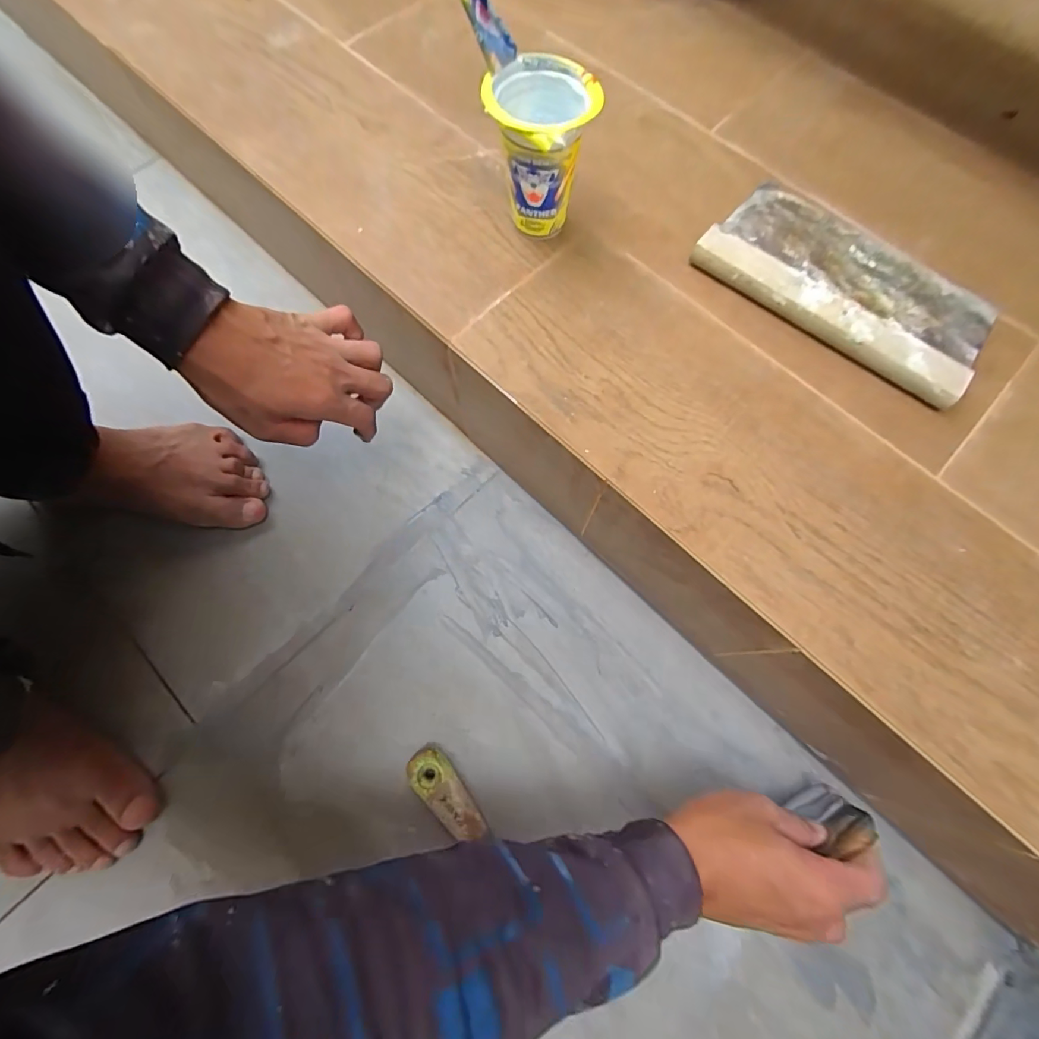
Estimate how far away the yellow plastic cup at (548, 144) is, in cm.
31.9
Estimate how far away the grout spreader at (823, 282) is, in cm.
34.0
